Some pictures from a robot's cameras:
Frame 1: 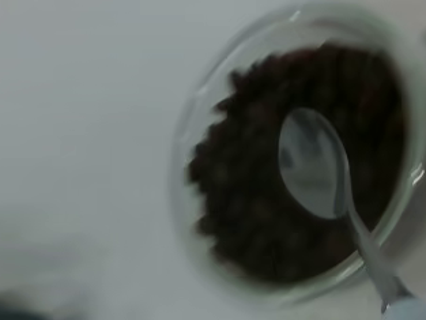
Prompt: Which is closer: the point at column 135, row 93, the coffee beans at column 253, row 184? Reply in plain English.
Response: From the camera's viewpoint, the closer of the point at column 135, row 93 and the coffee beans at column 253, row 184 is the coffee beans at column 253, row 184.

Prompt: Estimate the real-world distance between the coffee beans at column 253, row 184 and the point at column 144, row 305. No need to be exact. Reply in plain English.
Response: A straight line from the coffee beans at column 253, row 184 to the point at column 144, row 305 would be 13 centimetres long.

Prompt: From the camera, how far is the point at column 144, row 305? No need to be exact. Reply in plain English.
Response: Seen from the camera, the point at column 144, row 305 lies at a depth of 37 centimetres.

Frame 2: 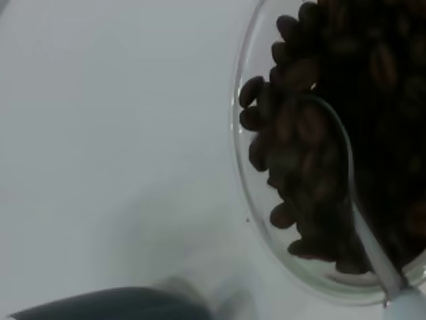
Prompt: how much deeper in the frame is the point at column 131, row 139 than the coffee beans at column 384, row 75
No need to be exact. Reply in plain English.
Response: The range offset of the point at column 131, row 139 beyond the coffee beans at column 384, row 75 is 25 centimetres.

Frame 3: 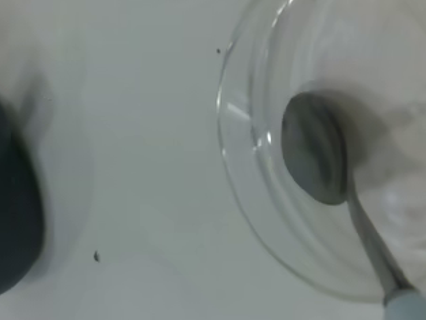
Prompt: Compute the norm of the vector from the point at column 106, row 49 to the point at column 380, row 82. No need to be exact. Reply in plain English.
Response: The distance separating the point at column 106, row 49 and the point at column 380, row 82 is roughly 12 centimetres.

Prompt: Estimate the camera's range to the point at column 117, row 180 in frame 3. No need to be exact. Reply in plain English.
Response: The camera is separated from the point at column 117, row 180 in frame 3 by 31 centimetres.

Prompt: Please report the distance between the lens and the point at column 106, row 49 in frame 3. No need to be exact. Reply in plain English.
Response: The range from the camera to the point at column 106, row 49 in frame 3 is 29 centimetres.

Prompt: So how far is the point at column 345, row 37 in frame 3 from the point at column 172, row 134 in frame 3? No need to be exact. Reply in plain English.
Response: Measured point to point, the point at column 345, row 37 in frame 3 and the point at column 172, row 134 in frame 3 are 8 centimetres apart.

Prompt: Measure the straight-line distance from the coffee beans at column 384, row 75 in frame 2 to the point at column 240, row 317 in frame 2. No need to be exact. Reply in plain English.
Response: Measured in 3D, the distance from the coffee beans at column 384, row 75 in frame 2 to the point at column 240, row 317 in frame 2 is 19 centimetres.

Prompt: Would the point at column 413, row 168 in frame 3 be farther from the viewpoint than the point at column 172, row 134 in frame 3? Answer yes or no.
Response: No.

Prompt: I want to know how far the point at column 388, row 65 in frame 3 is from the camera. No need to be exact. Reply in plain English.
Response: The point at column 388, row 65 in frame 3 lies at roughly 20 centimetres from the camera.

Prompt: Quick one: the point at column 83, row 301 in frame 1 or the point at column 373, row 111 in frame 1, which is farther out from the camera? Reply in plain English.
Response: Between the point at column 373, row 111 in frame 1 and the point at column 83, row 301 in frame 1, the greater distance from the camera belongs to the point at column 83, row 301 in frame 1.

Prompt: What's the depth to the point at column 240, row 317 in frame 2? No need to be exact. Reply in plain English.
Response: The point at column 240, row 317 in frame 2 lies at roughly 37 centimetres from the camera.

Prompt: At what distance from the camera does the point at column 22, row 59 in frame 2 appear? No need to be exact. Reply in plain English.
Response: From where the picture was taken, the point at column 22, row 59 in frame 2 is about 59 centimetres away.

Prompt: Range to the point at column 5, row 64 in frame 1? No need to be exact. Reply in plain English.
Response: The scene depth at the point at column 5, row 64 in frame 1 is 49 centimetres.

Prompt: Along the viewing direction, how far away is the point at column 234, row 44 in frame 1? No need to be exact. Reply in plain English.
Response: Relative to the camera, the point at column 234, row 44 in frame 1 sits at a depth of 28 centimetres.

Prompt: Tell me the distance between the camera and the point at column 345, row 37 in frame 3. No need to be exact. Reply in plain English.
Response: In camera coordinates, the point at column 345, row 37 in frame 3 has a depth of 21 centimetres.

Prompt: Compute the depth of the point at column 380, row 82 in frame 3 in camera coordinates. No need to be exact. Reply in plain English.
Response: The camera sees the point at column 380, row 82 in frame 3 at a depth of 20 centimetres.

